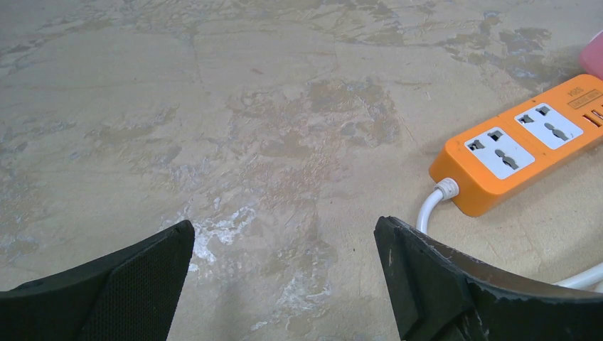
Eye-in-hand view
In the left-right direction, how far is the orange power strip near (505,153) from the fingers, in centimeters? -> 14.1 cm to the right.
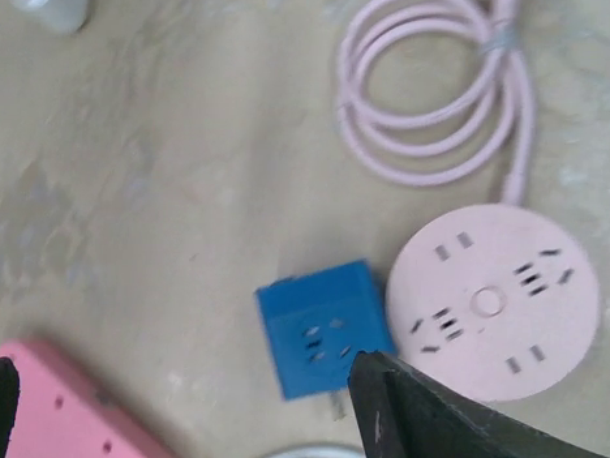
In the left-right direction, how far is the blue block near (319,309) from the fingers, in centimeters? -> 5.6 cm to the right.
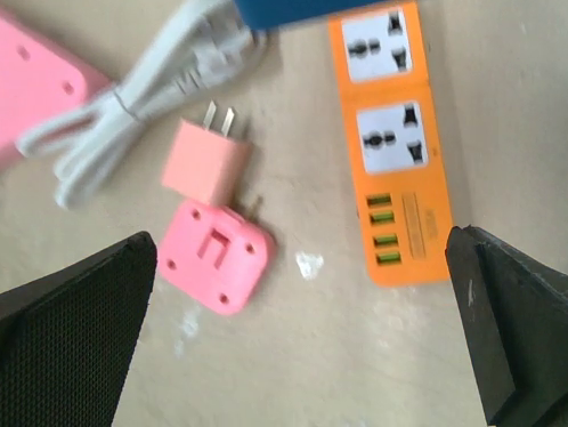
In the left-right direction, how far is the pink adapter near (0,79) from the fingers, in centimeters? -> 20.4 cm to the left.
